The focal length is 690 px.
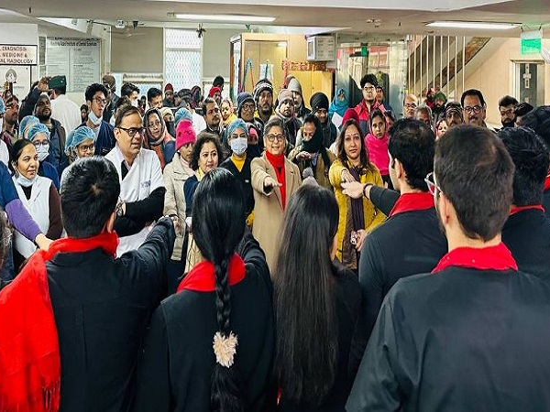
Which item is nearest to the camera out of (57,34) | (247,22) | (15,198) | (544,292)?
(544,292)

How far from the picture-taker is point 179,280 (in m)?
3.47

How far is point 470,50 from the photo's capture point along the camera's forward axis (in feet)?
49.7

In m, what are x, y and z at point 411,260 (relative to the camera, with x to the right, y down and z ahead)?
(0.48, 0.19, 2.46)

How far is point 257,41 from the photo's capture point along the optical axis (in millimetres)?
13777

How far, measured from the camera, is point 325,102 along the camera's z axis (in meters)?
7.81

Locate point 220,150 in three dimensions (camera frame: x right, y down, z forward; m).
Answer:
(-0.37, -0.38, 4.73)

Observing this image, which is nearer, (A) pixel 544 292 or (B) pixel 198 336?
(A) pixel 544 292

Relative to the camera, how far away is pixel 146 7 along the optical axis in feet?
28.4

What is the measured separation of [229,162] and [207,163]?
0.54 metres

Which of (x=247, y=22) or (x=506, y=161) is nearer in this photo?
(x=506, y=161)

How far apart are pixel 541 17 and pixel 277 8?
379 centimetres

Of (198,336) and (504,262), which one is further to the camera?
(198,336)

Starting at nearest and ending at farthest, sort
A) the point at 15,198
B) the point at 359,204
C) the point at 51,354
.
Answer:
the point at 51,354
the point at 15,198
the point at 359,204

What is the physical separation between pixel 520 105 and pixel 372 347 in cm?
639

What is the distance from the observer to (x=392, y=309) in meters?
1.61

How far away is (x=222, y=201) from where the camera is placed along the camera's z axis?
2.16 m

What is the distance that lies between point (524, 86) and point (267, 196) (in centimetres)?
1231

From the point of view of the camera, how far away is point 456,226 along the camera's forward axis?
1.67 metres

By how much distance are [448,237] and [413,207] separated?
84 cm

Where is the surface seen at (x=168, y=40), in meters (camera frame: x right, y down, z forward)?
(-2.93, -4.53, 18.95)

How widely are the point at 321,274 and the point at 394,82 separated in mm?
11967

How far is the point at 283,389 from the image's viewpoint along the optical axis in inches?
86.6
